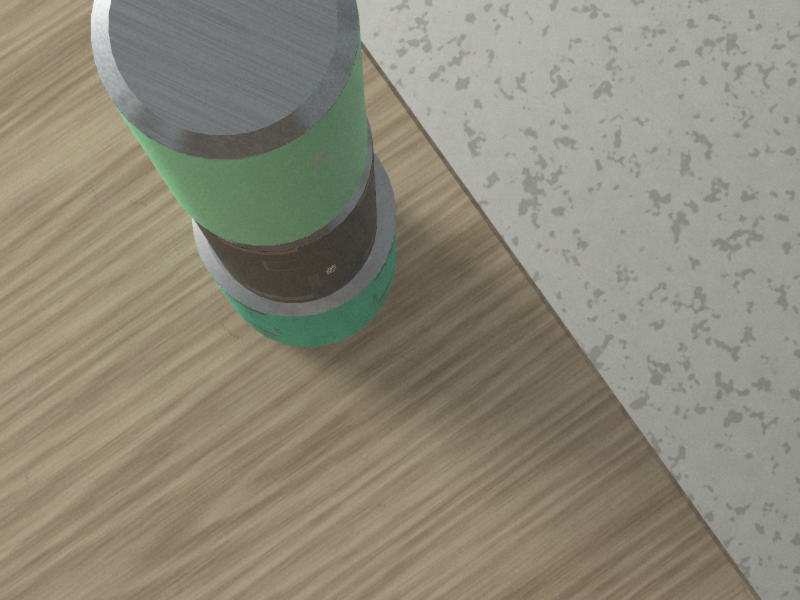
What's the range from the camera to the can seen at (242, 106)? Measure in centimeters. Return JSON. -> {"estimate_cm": 41.3}
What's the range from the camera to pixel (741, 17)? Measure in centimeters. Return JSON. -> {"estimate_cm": 149.3}
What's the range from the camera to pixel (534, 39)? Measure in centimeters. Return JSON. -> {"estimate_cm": 149.1}
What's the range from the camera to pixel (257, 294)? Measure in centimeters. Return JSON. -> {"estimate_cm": 67.1}
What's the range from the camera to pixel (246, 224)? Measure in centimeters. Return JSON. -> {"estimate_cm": 50.4}
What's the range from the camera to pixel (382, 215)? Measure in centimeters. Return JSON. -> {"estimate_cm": 68.2}
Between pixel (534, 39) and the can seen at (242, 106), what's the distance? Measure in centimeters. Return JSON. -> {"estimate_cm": 109.5}
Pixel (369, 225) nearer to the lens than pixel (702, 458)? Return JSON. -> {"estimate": true}
